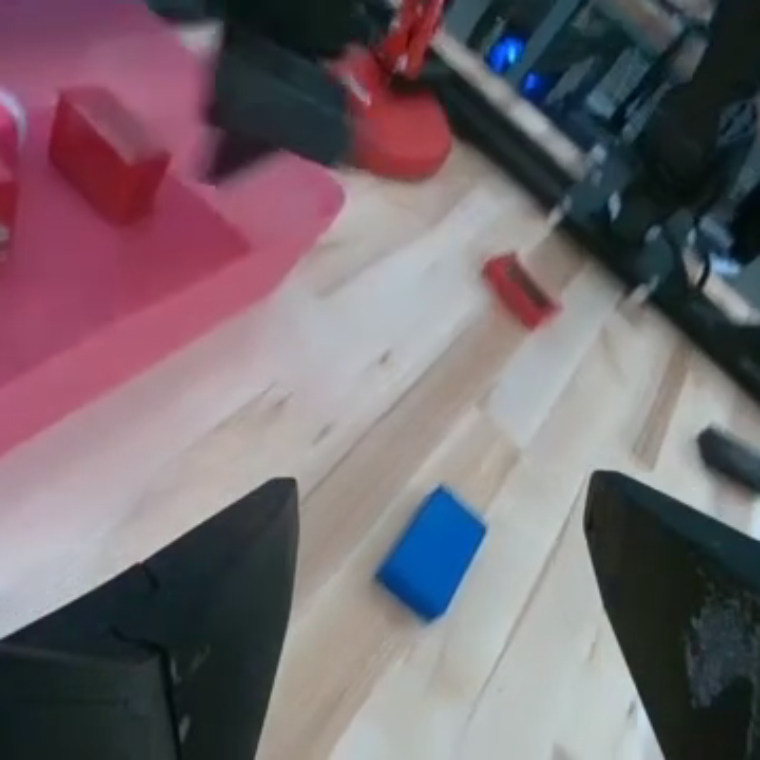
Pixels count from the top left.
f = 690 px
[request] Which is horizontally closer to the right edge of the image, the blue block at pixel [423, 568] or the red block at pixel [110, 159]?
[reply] the blue block
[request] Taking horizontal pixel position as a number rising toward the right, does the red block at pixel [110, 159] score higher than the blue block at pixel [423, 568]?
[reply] no
